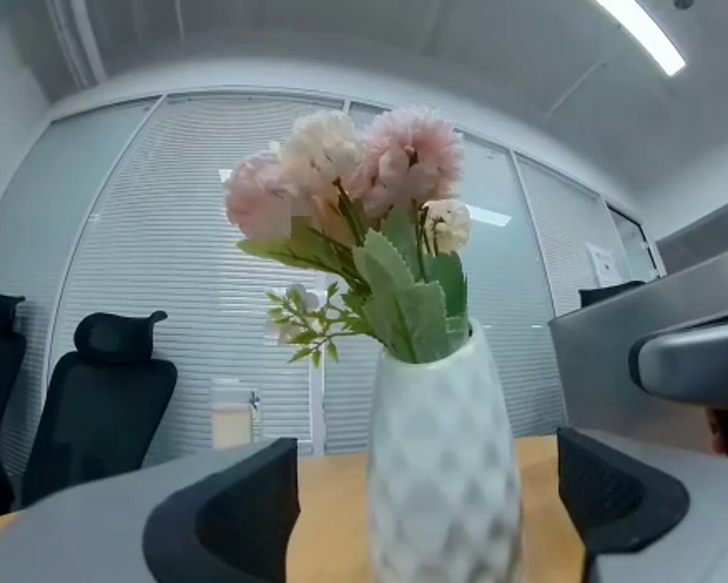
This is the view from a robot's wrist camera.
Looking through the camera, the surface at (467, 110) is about 1.484 metres away.
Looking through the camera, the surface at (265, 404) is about 0.710 metres away.
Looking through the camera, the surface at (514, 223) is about 1.143 metres away.
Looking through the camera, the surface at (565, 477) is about 0.070 metres away.
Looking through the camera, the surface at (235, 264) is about 0.852 metres away.
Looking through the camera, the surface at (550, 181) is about 1.379 metres away.
